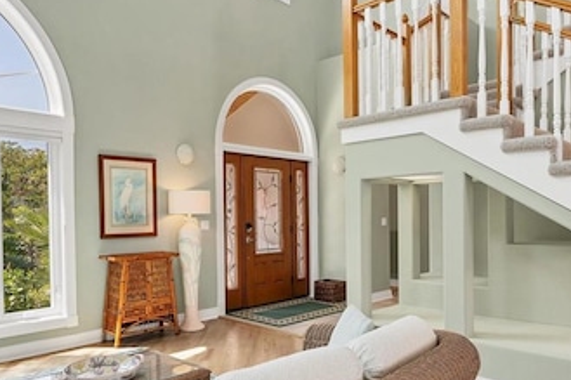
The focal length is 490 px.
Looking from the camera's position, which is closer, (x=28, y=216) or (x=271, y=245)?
(x=28, y=216)

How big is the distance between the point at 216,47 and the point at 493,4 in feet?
10.3

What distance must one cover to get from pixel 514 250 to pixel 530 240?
1.45 feet

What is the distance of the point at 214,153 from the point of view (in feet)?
18.6

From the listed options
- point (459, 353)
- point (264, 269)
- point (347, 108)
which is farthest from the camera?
point (264, 269)

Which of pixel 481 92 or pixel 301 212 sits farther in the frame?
pixel 301 212

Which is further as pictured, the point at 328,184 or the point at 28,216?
the point at 328,184

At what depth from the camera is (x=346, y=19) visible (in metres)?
3.89

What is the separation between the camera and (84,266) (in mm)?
4426

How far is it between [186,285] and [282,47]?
345 cm

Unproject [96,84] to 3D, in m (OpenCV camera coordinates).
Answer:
(-1.77, -0.97, 4.63)

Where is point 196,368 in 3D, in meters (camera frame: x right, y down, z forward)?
(-0.47, 0.96, 2.51)

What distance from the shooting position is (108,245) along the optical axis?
15.2 ft

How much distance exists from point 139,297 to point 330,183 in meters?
3.30

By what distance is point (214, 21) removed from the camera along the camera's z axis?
19.0 ft

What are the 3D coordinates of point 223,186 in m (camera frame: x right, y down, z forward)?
(-0.74, -0.02, 5.79)

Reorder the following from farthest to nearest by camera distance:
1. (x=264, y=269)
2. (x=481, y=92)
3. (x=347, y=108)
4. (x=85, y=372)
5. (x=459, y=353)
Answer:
1. (x=264, y=269)
2. (x=347, y=108)
3. (x=481, y=92)
4. (x=85, y=372)
5. (x=459, y=353)

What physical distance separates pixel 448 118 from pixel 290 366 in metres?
2.45

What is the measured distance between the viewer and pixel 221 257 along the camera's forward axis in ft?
18.8

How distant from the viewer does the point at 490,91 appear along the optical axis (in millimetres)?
4063

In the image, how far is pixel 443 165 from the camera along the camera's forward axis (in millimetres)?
3314

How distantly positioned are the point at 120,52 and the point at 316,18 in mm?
3375

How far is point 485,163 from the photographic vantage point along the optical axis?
314cm
